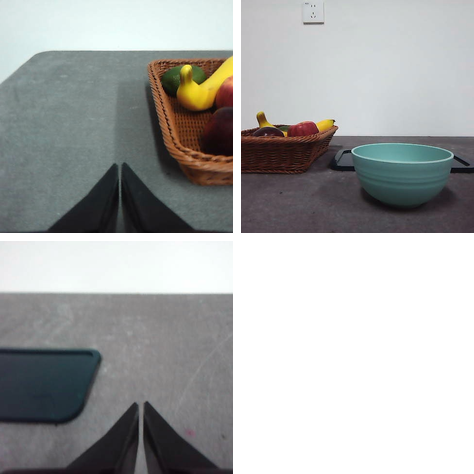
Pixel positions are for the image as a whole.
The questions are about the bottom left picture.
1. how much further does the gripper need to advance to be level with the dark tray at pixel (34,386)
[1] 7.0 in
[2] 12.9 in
1
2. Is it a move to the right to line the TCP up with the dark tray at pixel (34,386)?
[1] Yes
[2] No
2
